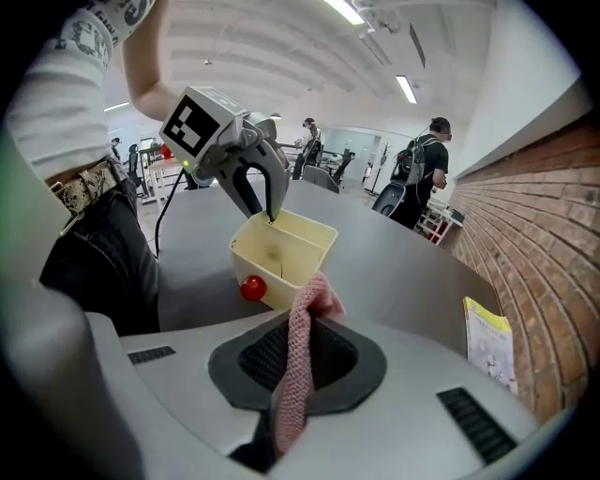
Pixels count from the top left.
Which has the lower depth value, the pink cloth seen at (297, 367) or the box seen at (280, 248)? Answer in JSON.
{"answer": "pink cloth"}
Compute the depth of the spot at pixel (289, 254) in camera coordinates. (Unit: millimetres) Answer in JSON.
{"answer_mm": 211}
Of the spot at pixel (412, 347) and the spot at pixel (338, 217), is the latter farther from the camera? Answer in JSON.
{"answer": true}
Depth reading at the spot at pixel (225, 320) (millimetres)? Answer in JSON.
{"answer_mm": 167}
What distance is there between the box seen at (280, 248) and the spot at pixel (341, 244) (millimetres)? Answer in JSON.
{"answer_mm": 206}
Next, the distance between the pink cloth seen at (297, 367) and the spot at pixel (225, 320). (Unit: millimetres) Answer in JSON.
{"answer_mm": 144}
